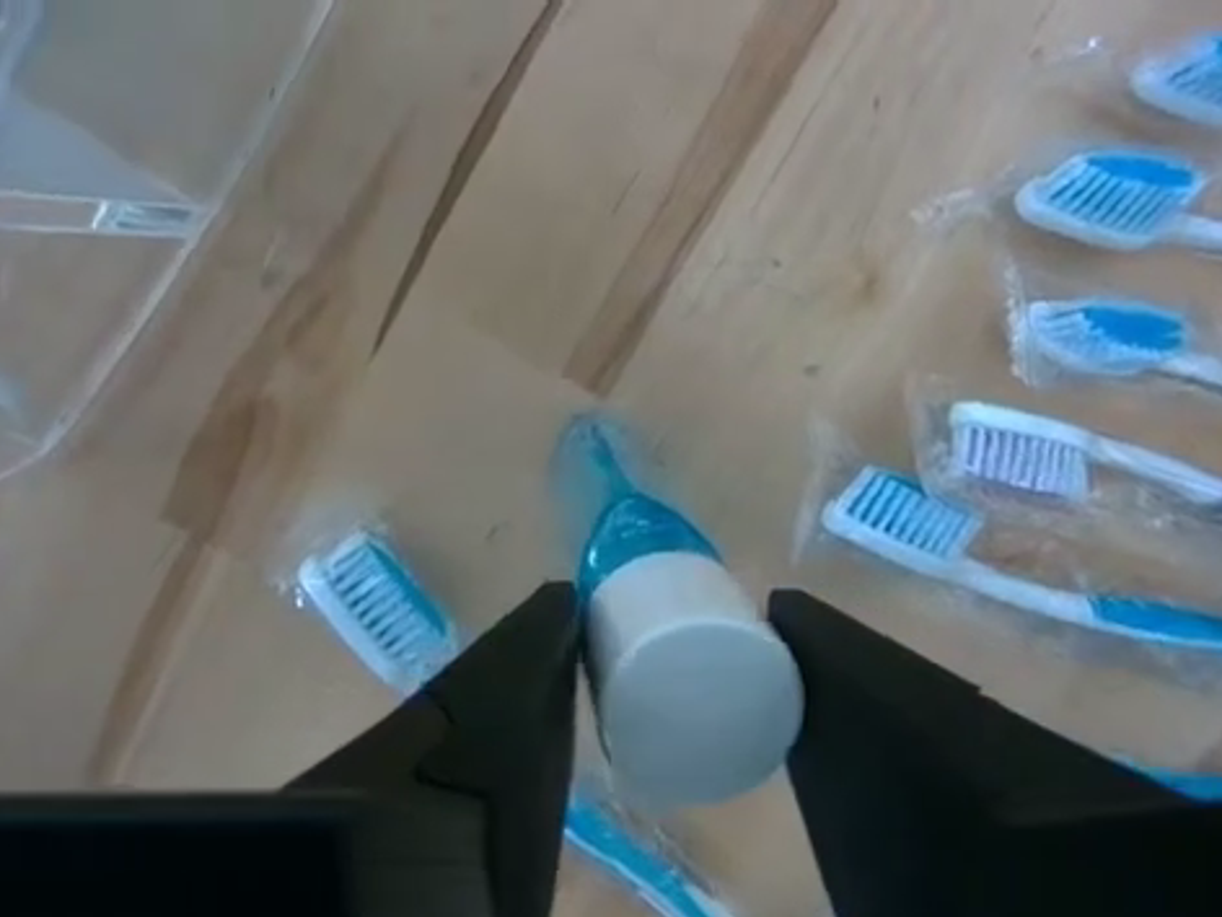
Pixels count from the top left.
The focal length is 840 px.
| front-most of the white cap, the blue toothbrush at 1104,338 | The white cap. |
